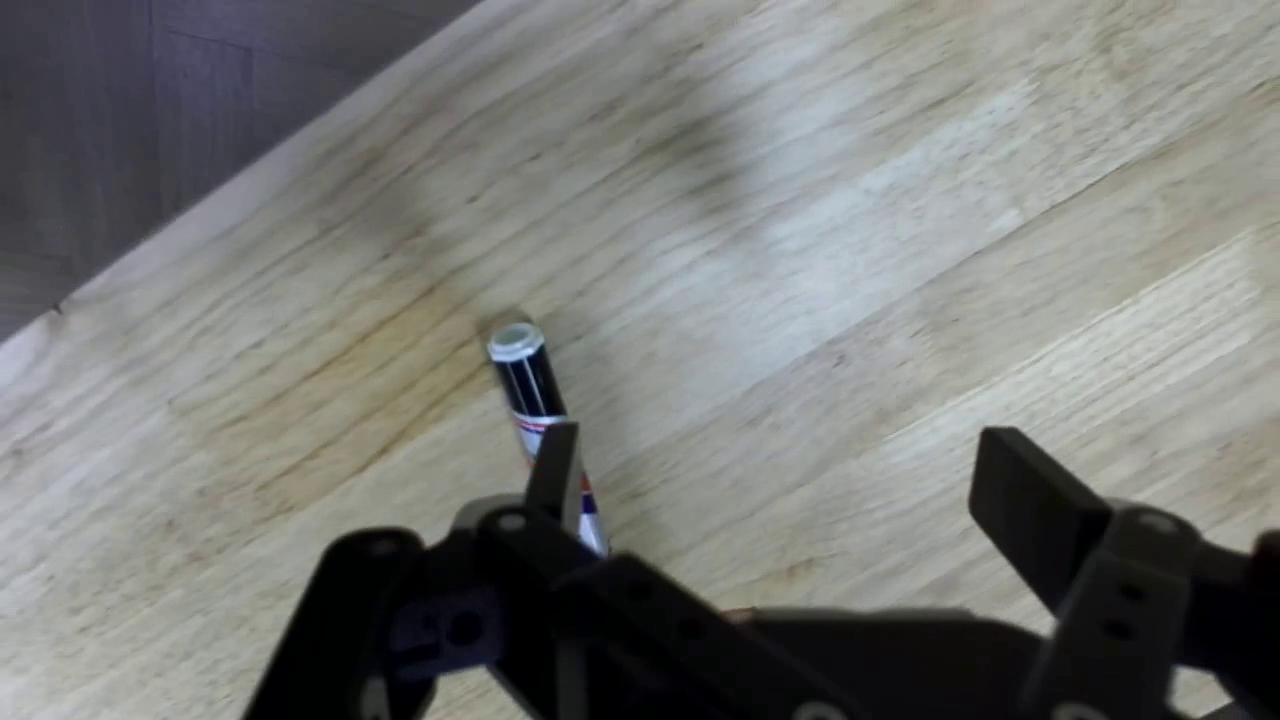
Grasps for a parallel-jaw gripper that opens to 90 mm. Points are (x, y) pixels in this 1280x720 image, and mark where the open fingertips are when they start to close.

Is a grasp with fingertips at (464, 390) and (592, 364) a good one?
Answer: Yes

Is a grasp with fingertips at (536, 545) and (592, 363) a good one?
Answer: No

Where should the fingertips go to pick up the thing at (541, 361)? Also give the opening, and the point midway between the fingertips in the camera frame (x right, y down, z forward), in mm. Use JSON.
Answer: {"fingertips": [[466, 389], [588, 357]], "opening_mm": 38, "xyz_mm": [-35, 3, 222]}

